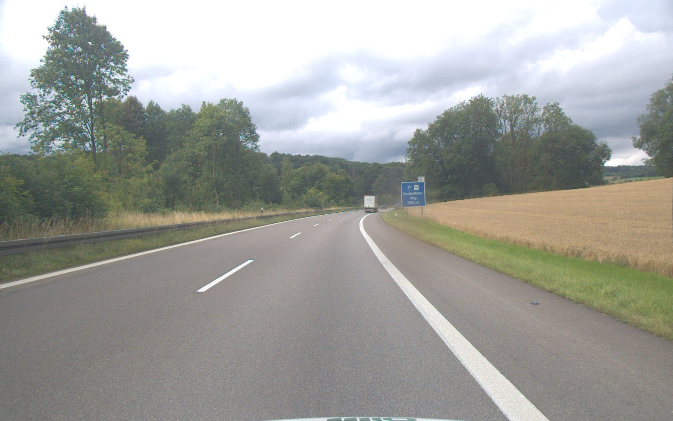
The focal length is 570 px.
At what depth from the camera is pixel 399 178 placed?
71.5 metres

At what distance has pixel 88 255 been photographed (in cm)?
1541

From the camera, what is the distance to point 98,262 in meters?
15.5

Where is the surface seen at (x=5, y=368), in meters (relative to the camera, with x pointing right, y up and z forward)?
(-3.19, -1.46, 5.36)

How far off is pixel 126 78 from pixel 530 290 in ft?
176

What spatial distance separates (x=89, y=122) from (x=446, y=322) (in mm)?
52213

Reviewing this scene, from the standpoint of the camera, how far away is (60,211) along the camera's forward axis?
19.6 meters

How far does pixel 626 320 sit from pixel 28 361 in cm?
743

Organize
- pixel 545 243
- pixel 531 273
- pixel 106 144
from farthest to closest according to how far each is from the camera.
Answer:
pixel 106 144 → pixel 545 243 → pixel 531 273

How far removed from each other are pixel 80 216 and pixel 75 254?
619cm

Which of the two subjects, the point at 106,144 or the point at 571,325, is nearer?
the point at 571,325

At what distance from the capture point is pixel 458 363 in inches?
224

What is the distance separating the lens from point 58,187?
2045 centimetres

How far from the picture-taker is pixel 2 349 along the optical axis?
20.0 feet

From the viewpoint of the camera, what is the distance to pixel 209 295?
988 centimetres

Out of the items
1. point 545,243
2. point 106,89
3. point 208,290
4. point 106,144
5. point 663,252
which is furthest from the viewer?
point 106,144

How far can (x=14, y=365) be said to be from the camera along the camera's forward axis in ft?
17.9

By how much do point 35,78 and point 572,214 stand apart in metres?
47.7

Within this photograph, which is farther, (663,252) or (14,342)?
(663,252)

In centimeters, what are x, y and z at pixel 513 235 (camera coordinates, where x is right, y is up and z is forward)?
(1053, -166, 3477)

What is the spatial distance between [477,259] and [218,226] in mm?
18244

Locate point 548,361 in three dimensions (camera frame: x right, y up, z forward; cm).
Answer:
(211, -150, 578)

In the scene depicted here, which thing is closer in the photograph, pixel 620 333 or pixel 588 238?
pixel 620 333
